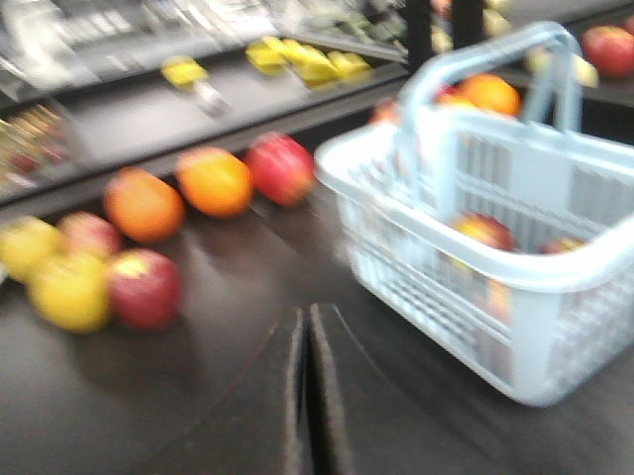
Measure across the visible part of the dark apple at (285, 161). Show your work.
Real size ≈ 9.3 cm
Opposite edges: (260, 192), (299, 145)
Size in the image = √((299 − 260)² + (192 − 145)²) = 61 px
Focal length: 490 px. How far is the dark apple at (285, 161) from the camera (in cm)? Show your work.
Distance = focal length × real size ÷ size in the image = 490 × 9.3 ÷ 61 = 74.7 cm
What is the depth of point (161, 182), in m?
0.72
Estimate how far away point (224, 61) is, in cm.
160.5
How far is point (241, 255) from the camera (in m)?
0.65
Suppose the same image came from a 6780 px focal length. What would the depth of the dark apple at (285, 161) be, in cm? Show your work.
Distance = focal length × real size ÷ size in the image = 6780 × 9.3 ÷ 61 = 1033.7 cm
